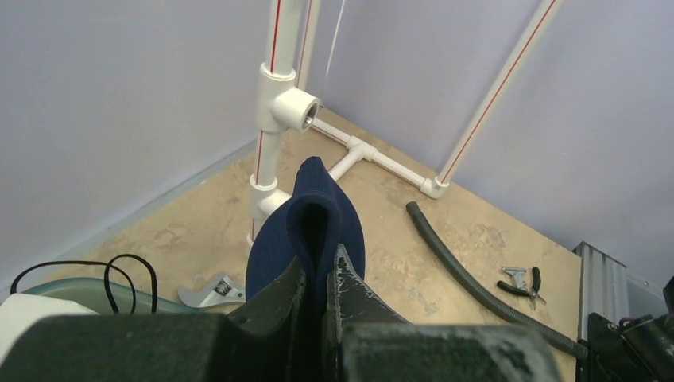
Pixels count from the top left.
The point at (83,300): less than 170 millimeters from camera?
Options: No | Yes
No
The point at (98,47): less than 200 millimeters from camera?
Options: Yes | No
No
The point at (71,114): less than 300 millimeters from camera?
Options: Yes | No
No
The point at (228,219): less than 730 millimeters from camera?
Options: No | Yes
Yes
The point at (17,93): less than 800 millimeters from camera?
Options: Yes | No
Yes
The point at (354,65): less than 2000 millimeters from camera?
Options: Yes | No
Yes
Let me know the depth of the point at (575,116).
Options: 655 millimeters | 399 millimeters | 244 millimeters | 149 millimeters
655 millimeters
